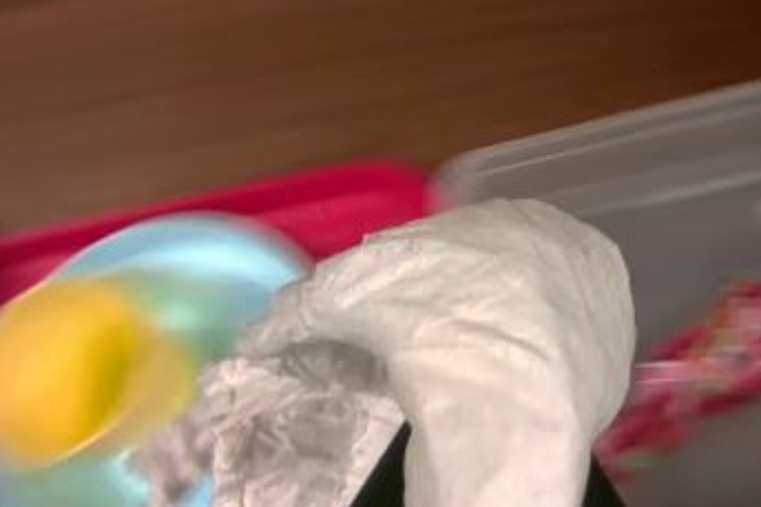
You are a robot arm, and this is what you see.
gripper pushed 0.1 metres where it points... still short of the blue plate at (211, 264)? yes
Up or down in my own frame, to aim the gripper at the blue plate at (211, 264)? down
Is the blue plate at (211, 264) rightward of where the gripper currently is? no
